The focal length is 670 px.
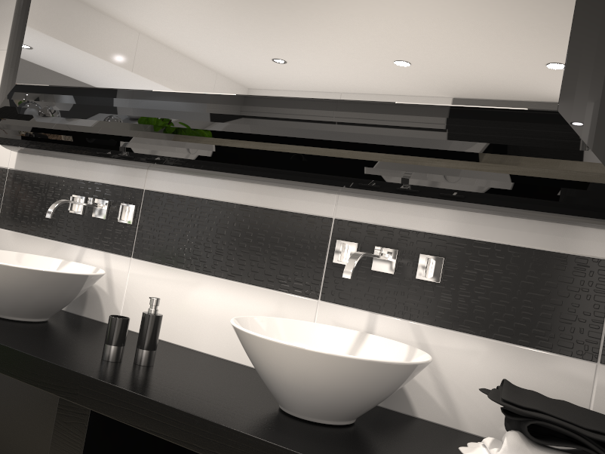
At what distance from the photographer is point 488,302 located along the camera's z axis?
196cm

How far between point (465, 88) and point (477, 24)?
18cm

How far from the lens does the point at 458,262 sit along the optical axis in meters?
2.01

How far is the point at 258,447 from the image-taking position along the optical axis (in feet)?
4.99

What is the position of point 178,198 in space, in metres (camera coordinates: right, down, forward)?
(-0.48, -0.11, 2.56)

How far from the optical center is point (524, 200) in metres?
1.79

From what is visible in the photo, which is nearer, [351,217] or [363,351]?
[363,351]

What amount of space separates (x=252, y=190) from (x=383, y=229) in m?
0.53

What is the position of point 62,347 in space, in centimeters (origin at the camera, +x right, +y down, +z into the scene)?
(-76, 38, 209)

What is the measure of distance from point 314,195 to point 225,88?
463 millimetres

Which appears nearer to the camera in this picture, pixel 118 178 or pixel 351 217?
pixel 351 217

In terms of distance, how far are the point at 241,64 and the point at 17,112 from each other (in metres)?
1.12

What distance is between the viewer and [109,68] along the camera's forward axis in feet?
8.05

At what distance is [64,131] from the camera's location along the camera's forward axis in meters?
2.61

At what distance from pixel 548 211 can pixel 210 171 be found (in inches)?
45.2

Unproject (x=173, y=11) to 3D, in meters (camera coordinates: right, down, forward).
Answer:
(-0.45, -0.75, 2.33)

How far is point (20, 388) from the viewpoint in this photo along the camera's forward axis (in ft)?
8.55

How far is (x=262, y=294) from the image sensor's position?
2.34 meters

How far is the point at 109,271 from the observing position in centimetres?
270

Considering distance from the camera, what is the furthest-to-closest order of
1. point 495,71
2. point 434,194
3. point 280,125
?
point 280,125 → point 434,194 → point 495,71

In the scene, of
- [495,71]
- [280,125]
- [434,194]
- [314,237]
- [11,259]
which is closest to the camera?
[495,71]

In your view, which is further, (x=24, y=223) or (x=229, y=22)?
(x=24, y=223)

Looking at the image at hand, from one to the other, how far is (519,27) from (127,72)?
1367mm
